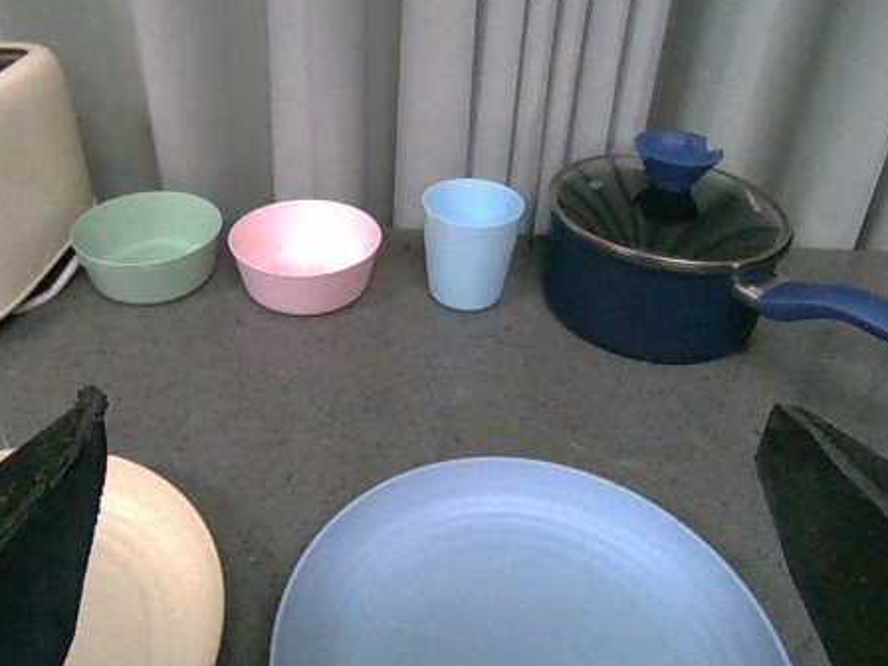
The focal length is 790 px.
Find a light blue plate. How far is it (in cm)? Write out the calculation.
Location: (530, 607)
Opposite edges: (286, 586), (746, 586)
Span in the image = 746 - 286 = 460 px
Real span ≈ 21.3 cm
Distance from the camera = focal length * real span / span in the image = 790 * 21.3 / 460 = 36.6 cm
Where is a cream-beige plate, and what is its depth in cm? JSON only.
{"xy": [153, 585], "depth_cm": 38.0}
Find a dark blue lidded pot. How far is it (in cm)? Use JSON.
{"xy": [668, 262], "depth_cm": 50.8}
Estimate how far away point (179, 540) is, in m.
0.388
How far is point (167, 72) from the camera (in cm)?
64.8
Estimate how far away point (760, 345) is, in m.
0.568
